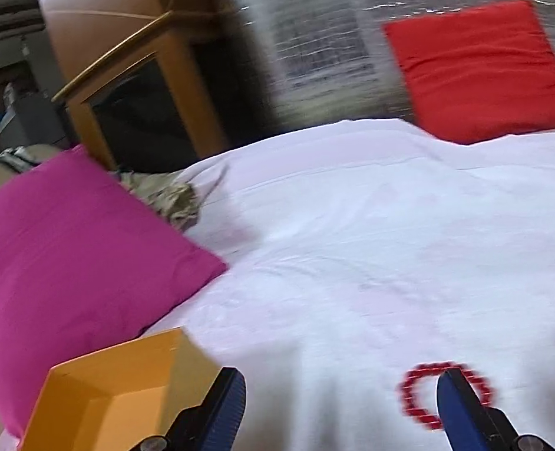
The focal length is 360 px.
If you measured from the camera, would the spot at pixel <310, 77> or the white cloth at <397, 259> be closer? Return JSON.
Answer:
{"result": "white cloth at <397, 259>"}
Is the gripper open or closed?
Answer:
Open
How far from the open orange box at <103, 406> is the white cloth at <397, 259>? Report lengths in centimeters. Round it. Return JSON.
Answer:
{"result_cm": 35}
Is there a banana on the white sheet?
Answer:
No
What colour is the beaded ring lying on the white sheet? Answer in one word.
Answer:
Red
